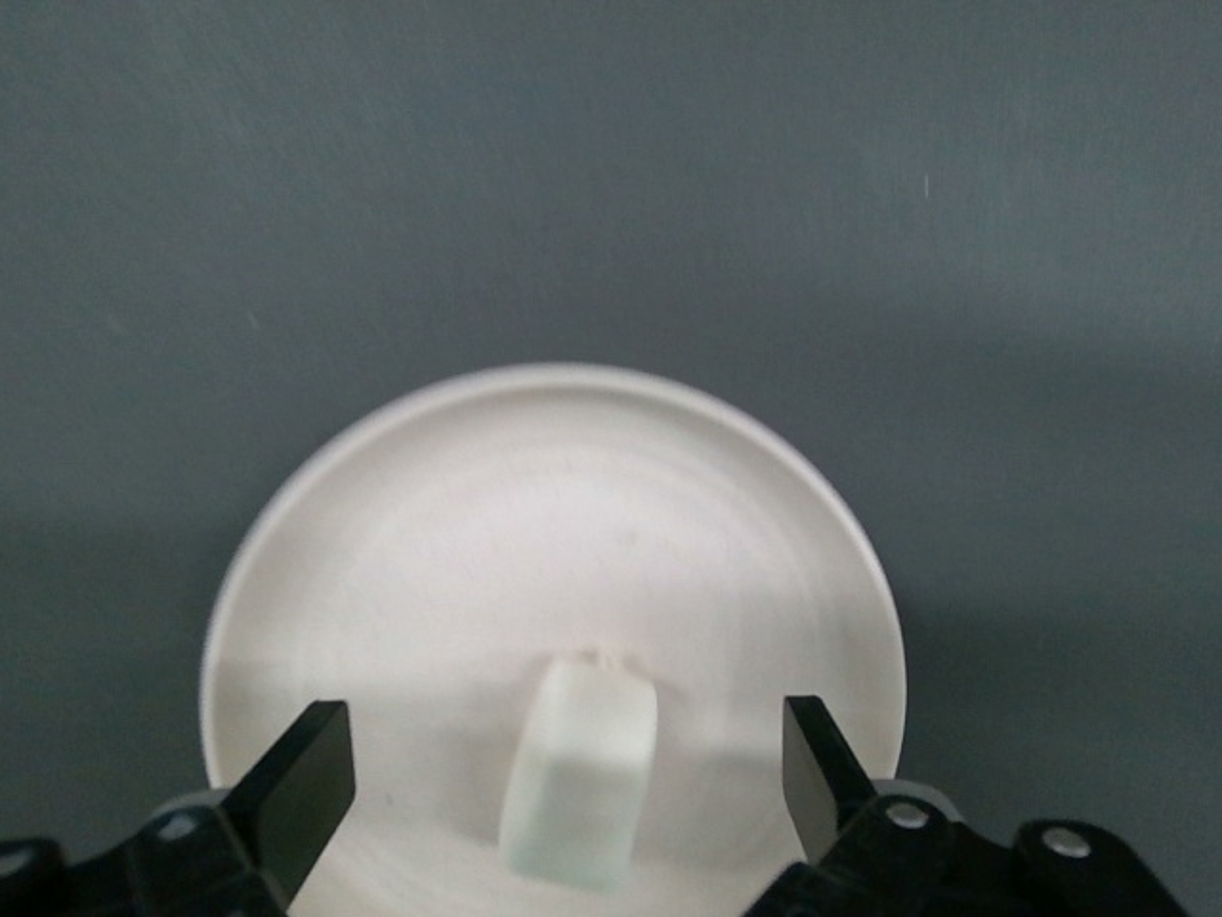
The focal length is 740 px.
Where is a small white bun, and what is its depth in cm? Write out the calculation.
Position in the image: (579, 770)
Edge pixels: (553, 880), (608, 662)
Apparent span = sqrt((608 - 553)^2 + (880 - 662)^2) = 225 px
Real span ≈ 6.3 cm
Distance = focal length * real span / apparent span = 740 * 6.3 / 225 = 20.7 cm
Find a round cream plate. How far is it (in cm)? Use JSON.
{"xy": [480, 495], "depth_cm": 22.5}
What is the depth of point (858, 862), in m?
0.10
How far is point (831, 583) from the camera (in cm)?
22.7
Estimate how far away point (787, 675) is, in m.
0.24
